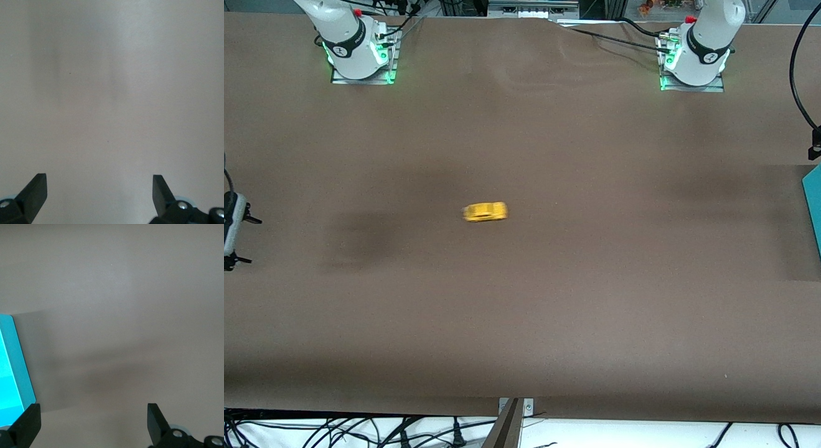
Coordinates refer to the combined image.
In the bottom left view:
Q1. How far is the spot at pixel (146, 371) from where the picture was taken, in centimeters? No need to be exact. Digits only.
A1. 60

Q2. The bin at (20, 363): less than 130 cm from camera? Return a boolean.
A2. true

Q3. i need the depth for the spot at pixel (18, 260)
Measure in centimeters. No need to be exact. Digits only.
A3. 53

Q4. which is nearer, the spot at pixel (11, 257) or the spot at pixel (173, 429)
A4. spot at pixel (173, 429)

